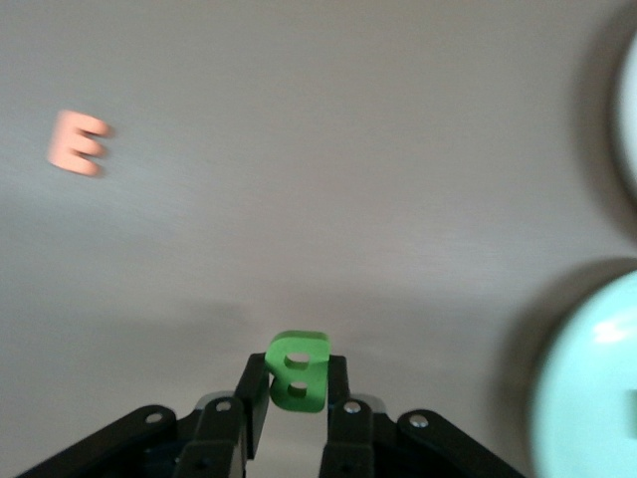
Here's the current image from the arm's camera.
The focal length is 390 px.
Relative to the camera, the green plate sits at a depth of 9.2 in.
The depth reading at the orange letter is 8.3 in.
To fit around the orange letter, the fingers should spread 1.2 in.
